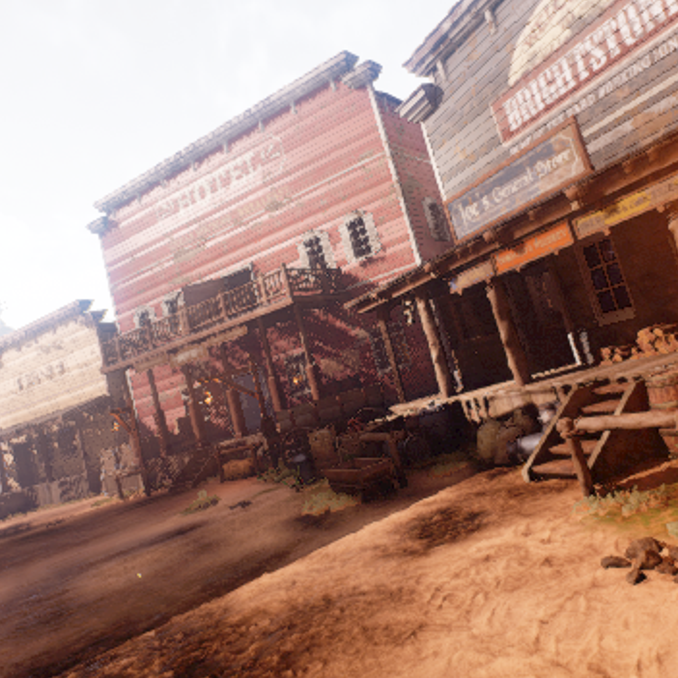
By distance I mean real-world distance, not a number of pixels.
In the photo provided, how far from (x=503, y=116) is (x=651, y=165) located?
18.3 ft

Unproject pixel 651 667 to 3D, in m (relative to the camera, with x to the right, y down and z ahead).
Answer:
(1.77, 1.83, 3.57)

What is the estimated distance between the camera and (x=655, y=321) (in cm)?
1013

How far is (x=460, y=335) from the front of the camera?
555 inches

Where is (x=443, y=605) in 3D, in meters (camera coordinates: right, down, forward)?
(0.88, 2.16, 5.31)

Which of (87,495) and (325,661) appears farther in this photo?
(87,495)

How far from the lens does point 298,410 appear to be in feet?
53.3

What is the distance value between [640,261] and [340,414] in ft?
27.9

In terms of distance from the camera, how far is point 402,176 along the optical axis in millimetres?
20726

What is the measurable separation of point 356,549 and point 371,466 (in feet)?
9.00

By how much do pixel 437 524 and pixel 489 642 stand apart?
3340mm

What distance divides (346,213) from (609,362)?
13.0 metres

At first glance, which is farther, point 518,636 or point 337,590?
point 337,590

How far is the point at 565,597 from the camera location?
472 centimetres

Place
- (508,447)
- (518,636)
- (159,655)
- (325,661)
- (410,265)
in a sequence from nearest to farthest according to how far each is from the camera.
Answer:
(518,636)
(325,661)
(159,655)
(508,447)
(410,265)

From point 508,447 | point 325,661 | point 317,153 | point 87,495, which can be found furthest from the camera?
point 87,495

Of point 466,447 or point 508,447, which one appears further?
point 466,447

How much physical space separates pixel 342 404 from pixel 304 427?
1.12 m

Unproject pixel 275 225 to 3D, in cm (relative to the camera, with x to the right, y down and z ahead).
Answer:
(-240, -446, 2363)

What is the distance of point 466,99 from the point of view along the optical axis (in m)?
13.1

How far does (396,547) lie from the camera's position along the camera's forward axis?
24.3 feet

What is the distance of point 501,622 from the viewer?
4.71 m

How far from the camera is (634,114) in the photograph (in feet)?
31.1
